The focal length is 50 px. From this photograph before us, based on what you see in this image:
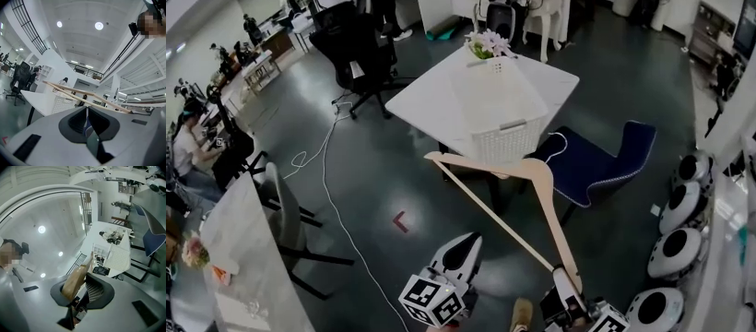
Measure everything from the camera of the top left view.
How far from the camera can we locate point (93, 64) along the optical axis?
6763mm

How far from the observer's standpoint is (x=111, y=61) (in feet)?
13.328

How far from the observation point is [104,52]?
14.379ft

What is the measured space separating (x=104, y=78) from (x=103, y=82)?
28.7 cm

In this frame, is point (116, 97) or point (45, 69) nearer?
point (116, 97)

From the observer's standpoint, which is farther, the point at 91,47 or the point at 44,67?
the point at 91,47

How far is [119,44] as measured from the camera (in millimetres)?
2331

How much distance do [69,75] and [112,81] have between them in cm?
265.1

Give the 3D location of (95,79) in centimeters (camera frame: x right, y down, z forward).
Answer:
(122.0, -32.6, 455.1)

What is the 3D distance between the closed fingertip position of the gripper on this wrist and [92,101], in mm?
5359

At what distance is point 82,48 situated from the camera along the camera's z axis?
16.426 feet

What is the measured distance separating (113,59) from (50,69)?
16.362 ft

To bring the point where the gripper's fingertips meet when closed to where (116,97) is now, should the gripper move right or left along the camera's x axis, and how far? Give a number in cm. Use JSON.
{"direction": "right", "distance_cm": 118.7}

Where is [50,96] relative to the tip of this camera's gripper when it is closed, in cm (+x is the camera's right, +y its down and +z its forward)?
(-30.5, 6.6, 27.4)

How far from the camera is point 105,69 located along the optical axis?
18.142ft

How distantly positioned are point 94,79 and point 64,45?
18.859 feet

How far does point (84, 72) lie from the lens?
482.4 centimetres

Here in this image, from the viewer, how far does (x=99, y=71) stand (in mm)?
7289

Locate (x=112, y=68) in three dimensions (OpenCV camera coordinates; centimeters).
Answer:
(144.5, -74.2, 210.0)

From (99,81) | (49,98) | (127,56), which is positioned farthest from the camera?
(99,81)

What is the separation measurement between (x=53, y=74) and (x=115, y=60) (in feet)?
12.995

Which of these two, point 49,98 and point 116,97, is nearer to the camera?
point 49,98

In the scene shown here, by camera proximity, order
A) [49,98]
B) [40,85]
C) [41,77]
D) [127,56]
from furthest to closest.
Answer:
1. [41,77]
2. [40,85]
3. [127,56]
4. [49,98]

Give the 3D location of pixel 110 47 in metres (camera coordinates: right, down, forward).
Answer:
(2.553, -3.364, 3.552)

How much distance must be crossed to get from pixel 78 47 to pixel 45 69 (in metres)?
4.449

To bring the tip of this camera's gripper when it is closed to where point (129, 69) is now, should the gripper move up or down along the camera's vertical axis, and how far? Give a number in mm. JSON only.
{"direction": "up", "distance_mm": 556}

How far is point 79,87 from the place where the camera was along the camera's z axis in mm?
5161
